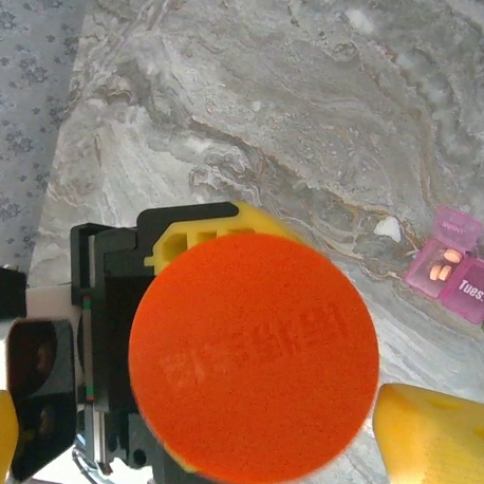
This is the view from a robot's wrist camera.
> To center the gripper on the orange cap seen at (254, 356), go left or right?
right
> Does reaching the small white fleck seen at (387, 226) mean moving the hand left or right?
right
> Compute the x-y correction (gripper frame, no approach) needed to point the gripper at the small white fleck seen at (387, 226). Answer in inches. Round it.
right by 6 inches; down by 2 inches
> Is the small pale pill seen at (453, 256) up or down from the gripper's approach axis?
down
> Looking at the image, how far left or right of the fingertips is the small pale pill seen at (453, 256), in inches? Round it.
right by 7 inches
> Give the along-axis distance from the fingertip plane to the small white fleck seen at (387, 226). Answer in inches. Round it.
9 inches
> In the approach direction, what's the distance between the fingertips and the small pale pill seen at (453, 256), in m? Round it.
0.19 meters
